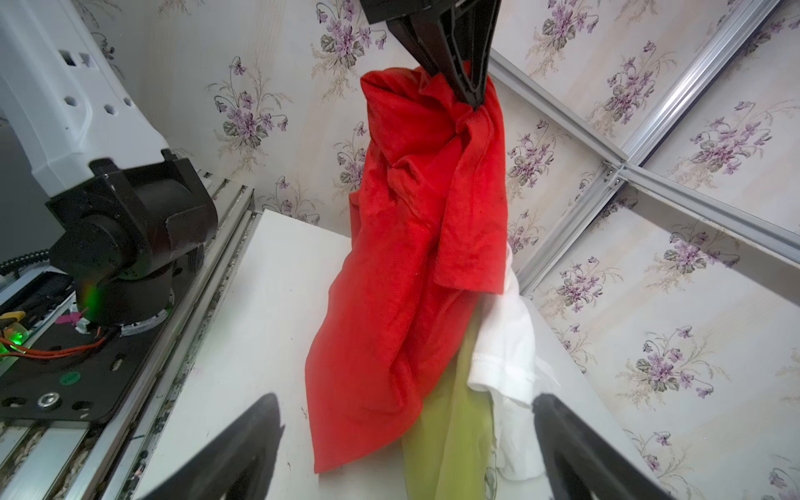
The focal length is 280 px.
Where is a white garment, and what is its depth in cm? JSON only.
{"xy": [506, 372], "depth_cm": 18.9}
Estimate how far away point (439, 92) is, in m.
0.192
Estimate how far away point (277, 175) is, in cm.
54.5
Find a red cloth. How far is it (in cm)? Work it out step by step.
Pixel: (429, 209)
Opposite edges: (380, 447), (450, 89)
Size in the image = √((450 − 380)² + (447 − 89)²) = 365 px
True size ≈ 25.1 cm
Distance = focal length × true size ÷ size in the image = 280 × 25.1 ÷ 365 = 19.3 cm
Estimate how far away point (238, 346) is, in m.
0.302
